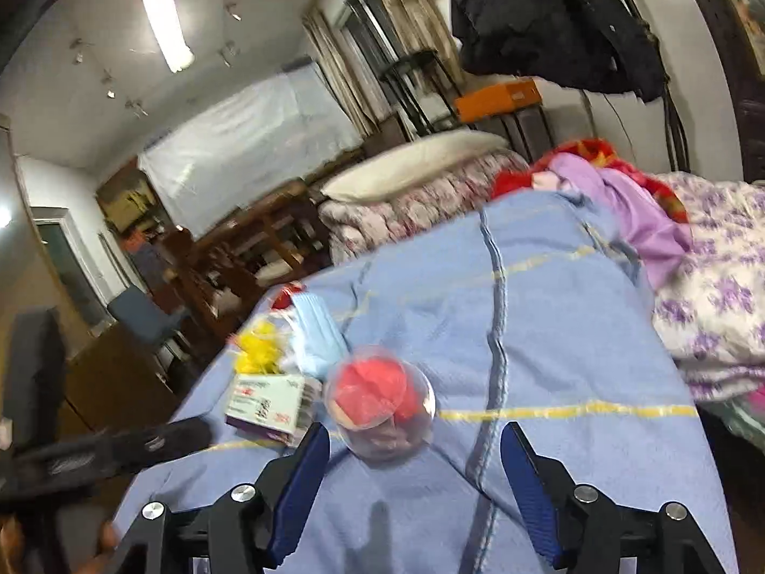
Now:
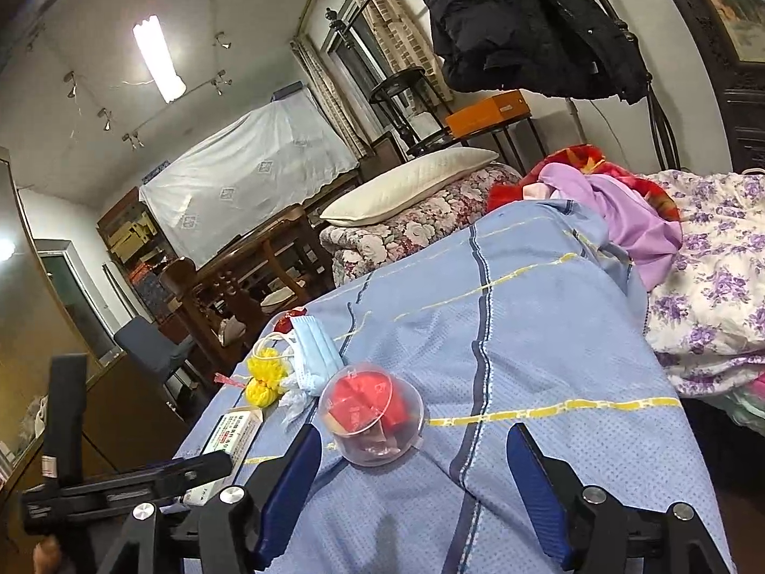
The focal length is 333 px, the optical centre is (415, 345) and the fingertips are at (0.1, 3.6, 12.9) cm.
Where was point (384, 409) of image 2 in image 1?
[397, 403]
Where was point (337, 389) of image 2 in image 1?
[344, 375]
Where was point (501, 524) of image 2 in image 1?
[517, 528]
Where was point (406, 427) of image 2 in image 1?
[417, 420]
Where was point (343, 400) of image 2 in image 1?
[350, 388]
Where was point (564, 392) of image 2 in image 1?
[583, 392]
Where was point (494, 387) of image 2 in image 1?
[510, 382]
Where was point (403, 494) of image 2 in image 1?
[413, 491]
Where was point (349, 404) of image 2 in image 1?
[358, 393]
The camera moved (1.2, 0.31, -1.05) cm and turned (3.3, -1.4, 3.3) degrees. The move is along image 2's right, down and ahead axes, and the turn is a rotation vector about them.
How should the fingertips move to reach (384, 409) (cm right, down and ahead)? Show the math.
Same point in image 1: (397, 403)
Lens distortion: small
With the camera's turn undone = (397, 403) rotated by (-3.3, 1.4, -3.3) degrees = (409, 424)
Disparity in x = 409 - 384 = 25 px
Pixels from centre = 409 - 415 = -6 px
Depth = (focal length * move right - pixels from centre * move ahead) / disparity = (333 * 1.2 - (-6) * (-1.05)) / 25 = (399.6 - 6.3) / 25 = 393.3 / 25 = 15.7 cm
Right of the camera = (x - centre x) * depth / focal length = (384 - 415) * 15.7 / 333 = -1.5 cm
Down from the camera = (y - centre y) * depth / focal length = (409 - 345) * 15.7 / 333 = 3.0 cm
From the fingertips = (right, down, depth) - fingertips = (-1.5, 3.0, 15.7) - (0.1, 3.6, 12.9) = (-1.6, -0.6, 2.8) cm
Between the fingers? no
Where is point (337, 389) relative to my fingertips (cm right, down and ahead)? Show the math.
Same point in image 1: (344, 375)
Lens distortion: too large to triangulate
Depth: about 17.2 cm
Right of the camera = (x - centre x) * depth / focal length = (337 - 415) * 17.2 / 333 = -4.0 cm
Down from the camera = (y - centre y) * depth / focal length = (389 - 345) * 17.2 / 333 = 2.3 cm
From the fingertips = (right, down, depth) - fingertips = (-4.0, 2.3, 17.2) - (0.1, 3.6, 12.9) = (-4.1, -1.3, 4.3) cm
Between the fingers? no
